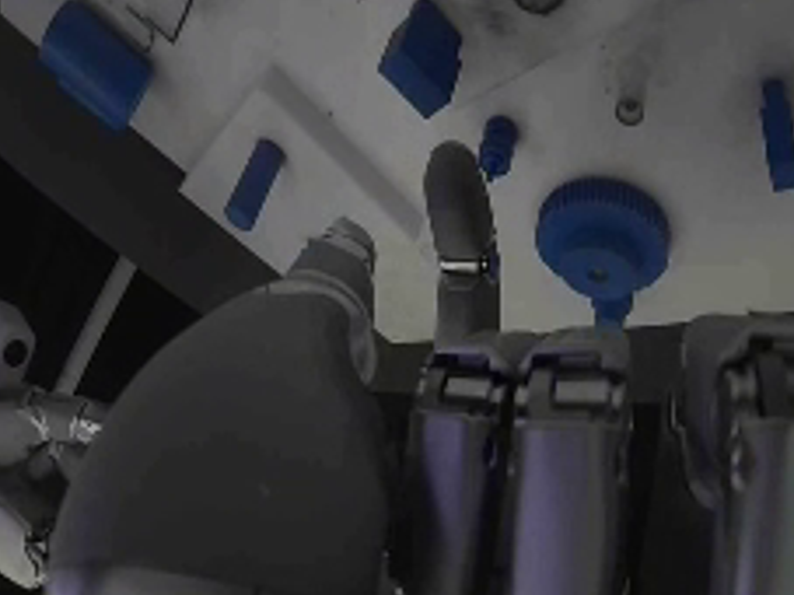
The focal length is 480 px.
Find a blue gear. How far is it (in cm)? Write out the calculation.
Position in the image: (606, 239)
Endpoints: (567, 277), (648, 196)
Span in the image = sqrt((648 - 567)^2 + (277 - 196)^2) = 115 px
Actual span ≈ 4.7 cm
Depth = focal length * actual span / span in the image = 480 * 4.7 / 115 = 19.6 cm
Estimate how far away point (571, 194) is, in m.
0.187
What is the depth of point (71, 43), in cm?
19.9
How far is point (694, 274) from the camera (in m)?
0.198
